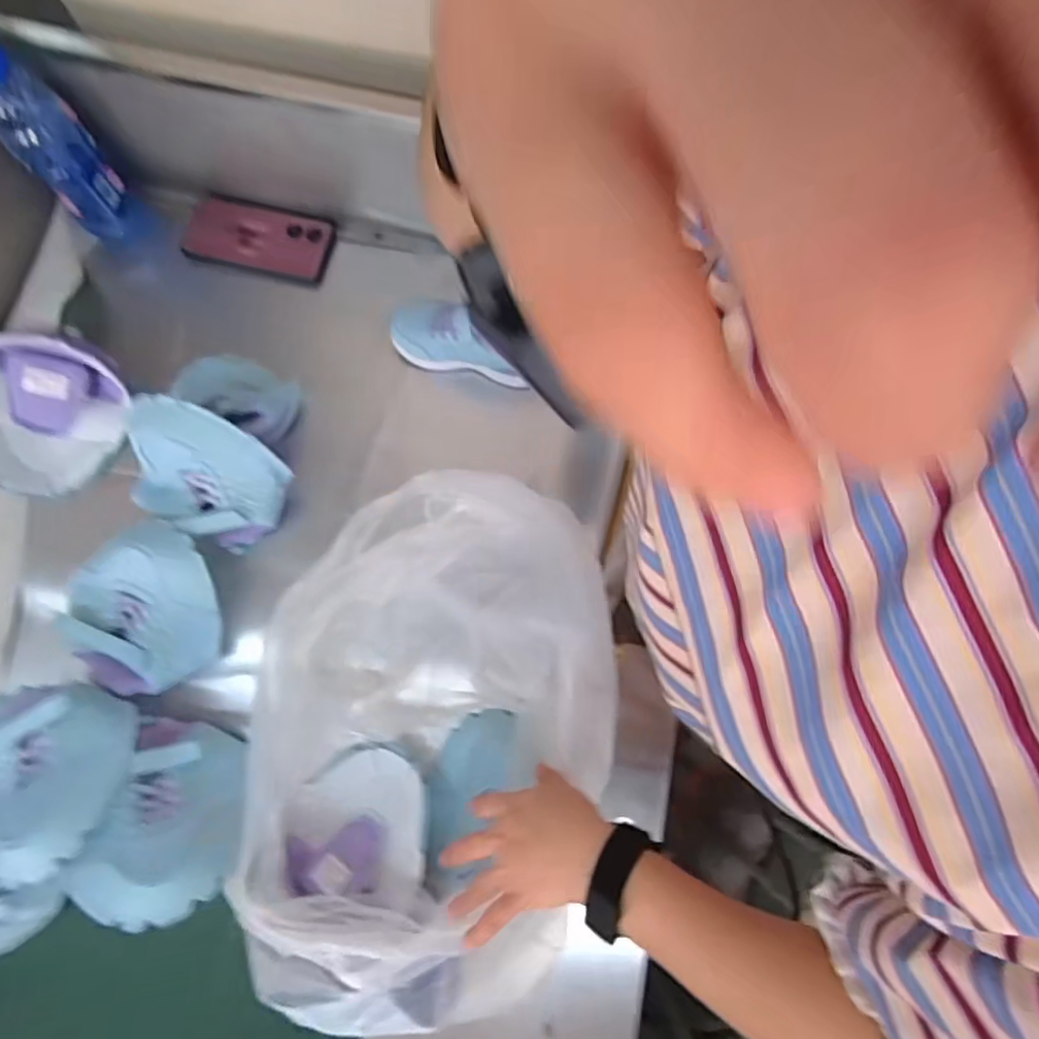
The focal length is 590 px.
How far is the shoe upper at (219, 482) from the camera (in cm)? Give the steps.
Edge pixels: (126, 428), (285, 508)
True size ≈ 17.1 cm
Size in pixels = √((285 - 126)² + (508 - 428)²) = 178 px
Depth = focal length × true size / size in pixels = 590 × 17.1 / 178 = 56.7 cm
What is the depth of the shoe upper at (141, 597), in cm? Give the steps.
Edge pixels: (108, 543), (178, 684)
True size ≈ 15.5 cm
Size in pixels = √((178 - 108)² + (684 - 543)²) = 157 px
Depth = focal length × true size / size in pixels = 590 × 15.5 / 157 = 58.2 cm
